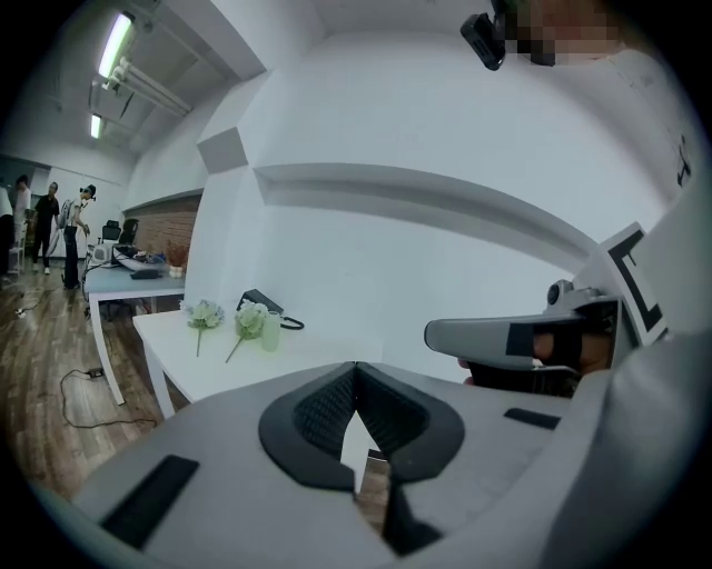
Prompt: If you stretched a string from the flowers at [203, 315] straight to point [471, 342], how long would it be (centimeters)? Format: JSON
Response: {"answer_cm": 69.1}

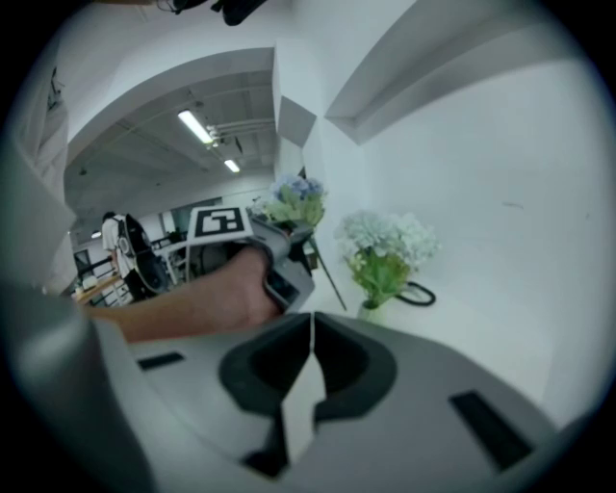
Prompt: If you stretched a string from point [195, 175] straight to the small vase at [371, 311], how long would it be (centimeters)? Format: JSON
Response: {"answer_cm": 679.0}

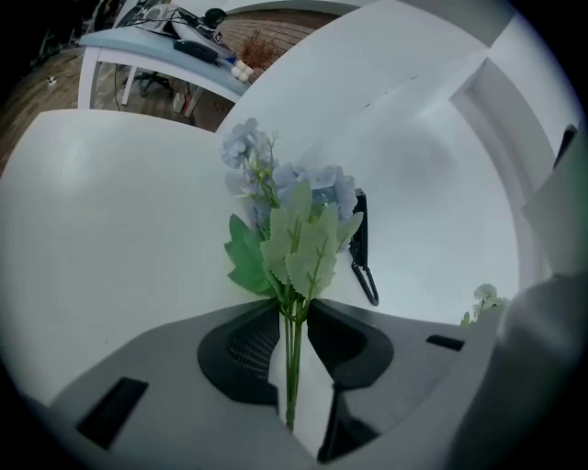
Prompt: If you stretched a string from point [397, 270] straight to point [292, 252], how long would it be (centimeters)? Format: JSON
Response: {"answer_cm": 45.9}

